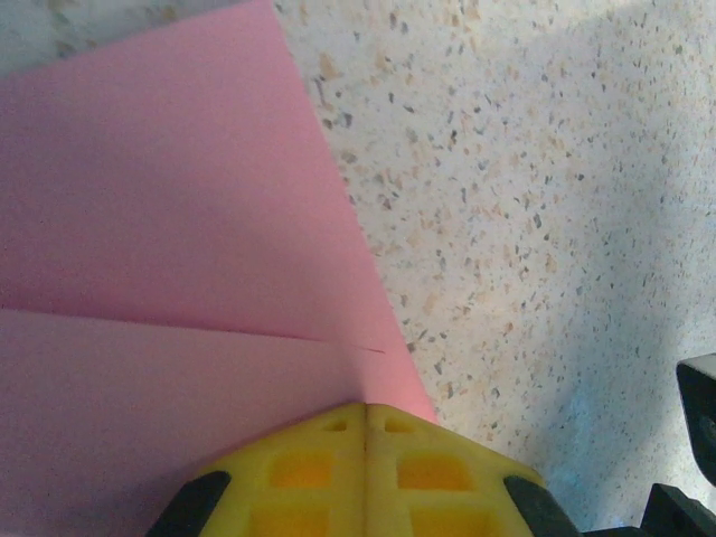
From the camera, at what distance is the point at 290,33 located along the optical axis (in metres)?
0.073

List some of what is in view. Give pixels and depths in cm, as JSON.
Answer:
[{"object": "paper", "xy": [168, 224], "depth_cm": 6.4}]

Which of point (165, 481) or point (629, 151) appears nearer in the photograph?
point (165, 481)

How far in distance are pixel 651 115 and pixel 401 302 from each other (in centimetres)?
14.5

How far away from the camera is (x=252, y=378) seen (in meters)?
0.076

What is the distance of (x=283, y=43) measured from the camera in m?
0.072

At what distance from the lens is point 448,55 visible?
0.096 metres

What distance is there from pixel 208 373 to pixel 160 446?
0.013 m

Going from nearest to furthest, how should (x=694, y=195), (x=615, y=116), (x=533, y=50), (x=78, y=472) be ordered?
(x=78, y=472), (x=533, y=50), (x=615, y=116), (x=694, y=195)

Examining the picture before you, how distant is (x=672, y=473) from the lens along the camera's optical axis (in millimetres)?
265

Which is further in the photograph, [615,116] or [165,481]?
[615,116]

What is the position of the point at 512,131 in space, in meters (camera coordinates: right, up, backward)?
(0.041, 0.036, -0.115)

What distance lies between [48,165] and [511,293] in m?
0.111

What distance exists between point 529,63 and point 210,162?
93mm

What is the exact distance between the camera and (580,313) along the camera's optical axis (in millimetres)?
155

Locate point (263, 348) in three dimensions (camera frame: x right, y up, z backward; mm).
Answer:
(-17, -14, -76)

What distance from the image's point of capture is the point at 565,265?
143 millimetres

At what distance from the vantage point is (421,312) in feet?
0.336
